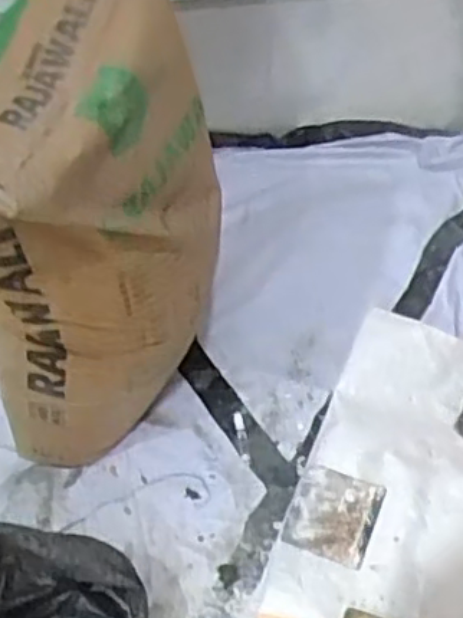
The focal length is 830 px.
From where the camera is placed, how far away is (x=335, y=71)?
4.129ft

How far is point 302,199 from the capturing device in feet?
4.227

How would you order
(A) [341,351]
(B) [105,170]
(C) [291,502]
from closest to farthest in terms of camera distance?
(B) [105,170]
(C) [291,502]
(A) [341,351]

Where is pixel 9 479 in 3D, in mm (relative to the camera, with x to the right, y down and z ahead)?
(-285, 219, 1056)

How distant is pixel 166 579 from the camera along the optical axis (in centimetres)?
95.6

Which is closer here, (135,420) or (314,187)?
(135,420)

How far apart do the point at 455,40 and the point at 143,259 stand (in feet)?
2.091

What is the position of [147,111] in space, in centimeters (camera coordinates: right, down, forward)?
(-8.1, -18.9, 83.0)

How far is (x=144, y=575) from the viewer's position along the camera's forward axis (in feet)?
3.211

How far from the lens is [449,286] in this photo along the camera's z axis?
46.93 inches

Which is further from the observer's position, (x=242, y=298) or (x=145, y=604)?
(x=242, y=298)

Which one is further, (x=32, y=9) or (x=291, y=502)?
(x=291, y=502)

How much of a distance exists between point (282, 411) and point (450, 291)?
31.0 centimetres

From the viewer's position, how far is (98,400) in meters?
0.983

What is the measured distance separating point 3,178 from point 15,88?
0.112 meters

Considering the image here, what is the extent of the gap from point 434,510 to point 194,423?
332 millimetres

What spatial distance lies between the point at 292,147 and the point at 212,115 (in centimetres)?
13.6

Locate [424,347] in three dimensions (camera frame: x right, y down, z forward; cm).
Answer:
(25.7, 5.1, 108.8)

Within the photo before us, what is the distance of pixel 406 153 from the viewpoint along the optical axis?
132.0cm

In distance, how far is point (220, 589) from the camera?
950 mm

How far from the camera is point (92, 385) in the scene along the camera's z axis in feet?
3.152

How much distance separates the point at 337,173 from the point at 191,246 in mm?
467

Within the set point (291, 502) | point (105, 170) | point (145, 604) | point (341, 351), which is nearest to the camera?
point (105, 170)
